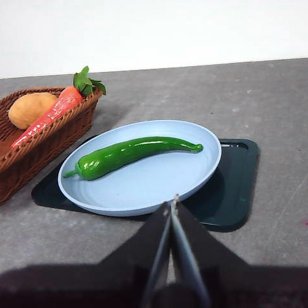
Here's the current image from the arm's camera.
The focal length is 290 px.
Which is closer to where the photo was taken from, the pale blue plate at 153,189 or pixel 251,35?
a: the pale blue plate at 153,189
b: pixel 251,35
a
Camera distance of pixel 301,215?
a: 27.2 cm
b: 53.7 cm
a
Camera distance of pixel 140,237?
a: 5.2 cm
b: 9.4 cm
b
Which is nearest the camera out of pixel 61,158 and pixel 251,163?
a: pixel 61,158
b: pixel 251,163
b
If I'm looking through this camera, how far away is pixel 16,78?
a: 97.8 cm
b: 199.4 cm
a
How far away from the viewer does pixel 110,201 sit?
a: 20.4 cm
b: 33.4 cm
b
